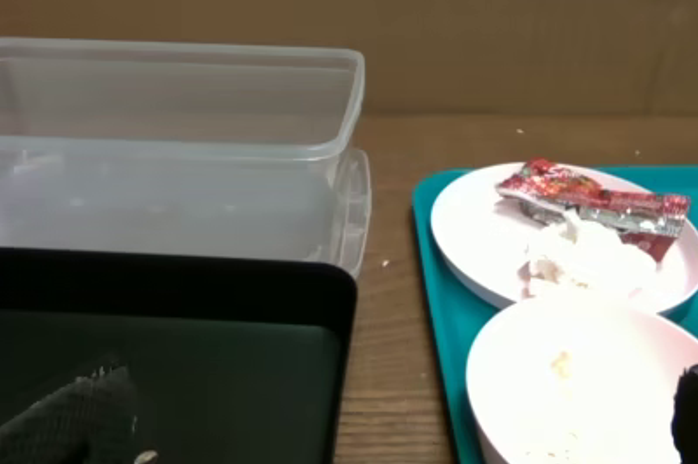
> The red-and-white wrapper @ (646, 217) is on the left or the right of the end effector?
Right.
> How deep is the red-and-white wrapper relative to the fingertips, in the gripper's pointing direction in mm?
258 mm.
> Q: how far are the fingertips from the plate @ (484, 229) in mm?
333 mm.
